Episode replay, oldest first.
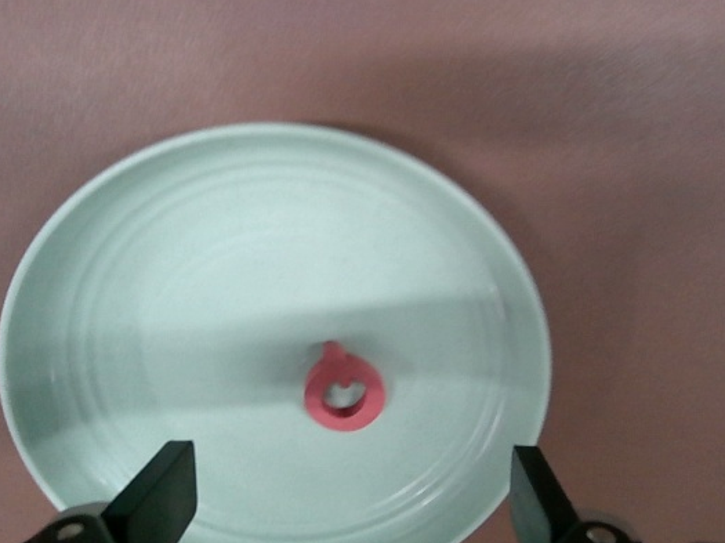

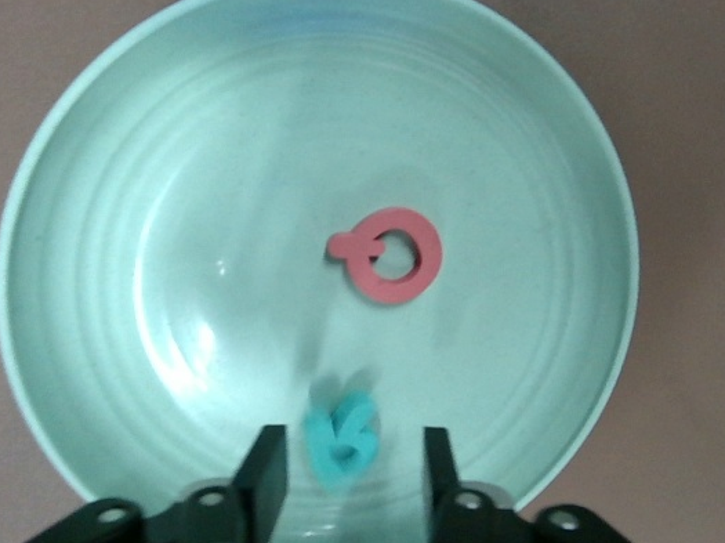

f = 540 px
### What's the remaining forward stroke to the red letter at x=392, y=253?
Depth-wise, along the approach, the red letter at x=392, y=253 lies in front of the fingers by 3.2 centimetres.

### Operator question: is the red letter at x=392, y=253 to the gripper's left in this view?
no

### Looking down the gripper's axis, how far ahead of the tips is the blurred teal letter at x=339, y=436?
Projected onto the approach axis, the distance from the fingertips to the blurred teal letter at x=339, y=436 comes to 3.0 centimetres.

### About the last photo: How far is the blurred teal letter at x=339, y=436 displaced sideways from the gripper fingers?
To be in line with the blurred teal letter at x=339, y=436, the fingertips should slide 0.8 centimetres to the left.

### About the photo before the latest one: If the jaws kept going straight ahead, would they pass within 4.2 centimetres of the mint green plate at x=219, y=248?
no

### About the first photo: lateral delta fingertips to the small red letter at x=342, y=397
The left/right displacement of the small red letter at x=342, y=397 relative to the tool tip is 0.9 centimetres to the left.

